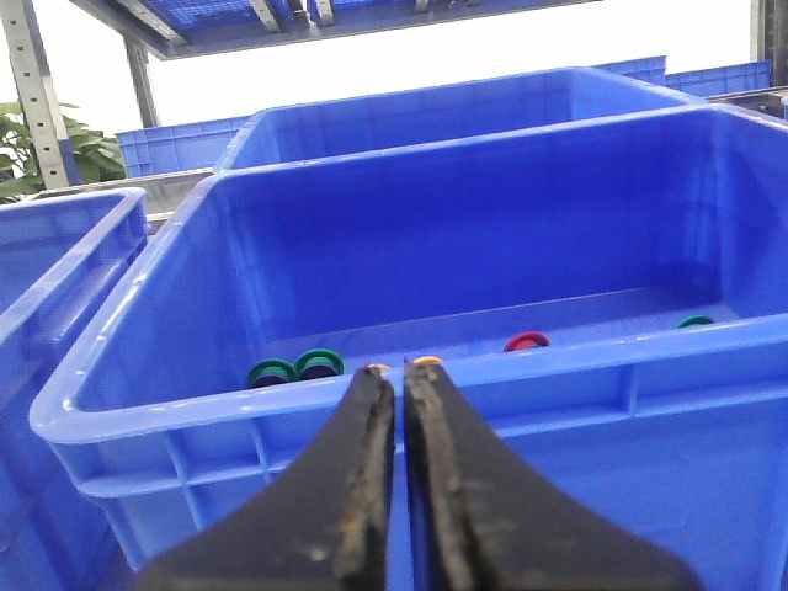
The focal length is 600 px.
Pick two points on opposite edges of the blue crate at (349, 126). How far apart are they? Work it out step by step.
Actual size ≈ 42.7 cm
Opposite edges: (232, 142), (645, 84)
Size in pixels = √((645 − 232)² + (142 − 84)²) = 417 px
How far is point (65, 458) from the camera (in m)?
0.210
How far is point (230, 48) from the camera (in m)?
2.019
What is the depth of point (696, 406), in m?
0.221
